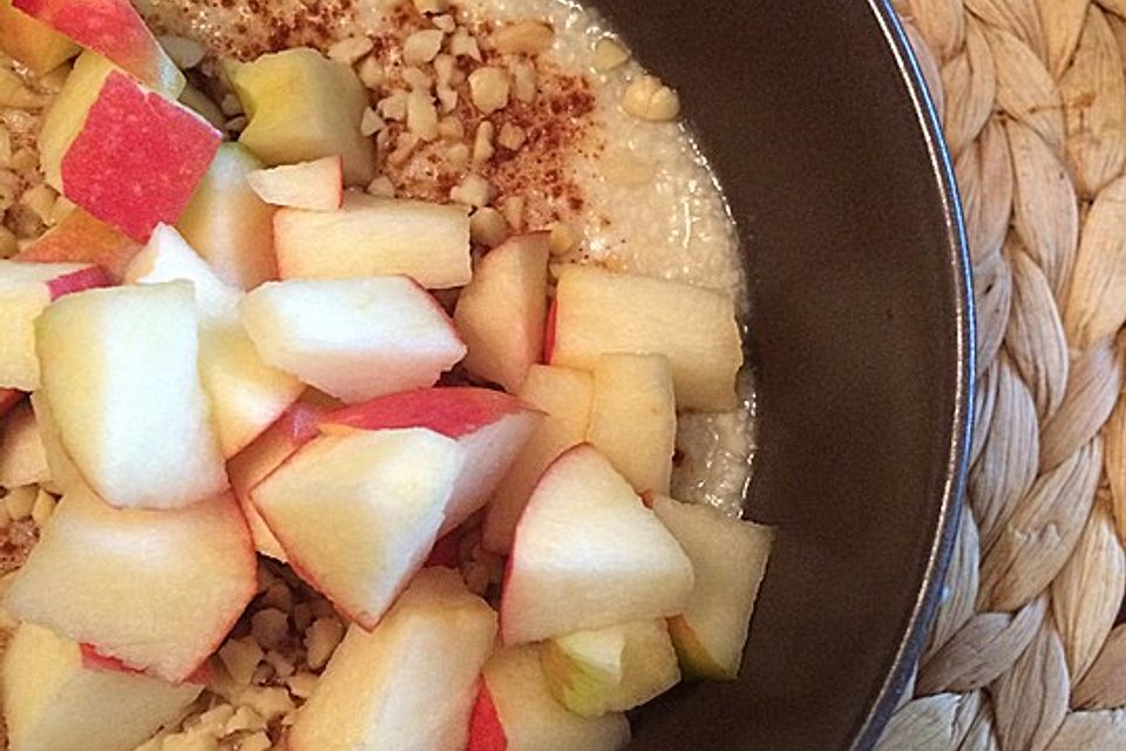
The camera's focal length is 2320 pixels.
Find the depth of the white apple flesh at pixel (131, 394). 25.2 cm
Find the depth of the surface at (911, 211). 26.0 cm
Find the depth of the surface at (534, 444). 27.0 cm
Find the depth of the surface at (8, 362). 26.3 cm
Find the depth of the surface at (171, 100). 27.2 cm
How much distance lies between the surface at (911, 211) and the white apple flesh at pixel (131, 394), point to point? 8.9 cm
